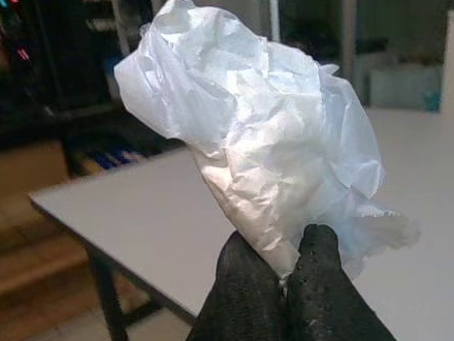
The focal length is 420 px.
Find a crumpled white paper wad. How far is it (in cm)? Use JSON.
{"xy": [256, 146], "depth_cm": 8.7}
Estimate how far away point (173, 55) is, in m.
0.092
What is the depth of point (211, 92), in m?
0.091
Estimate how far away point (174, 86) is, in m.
0.092
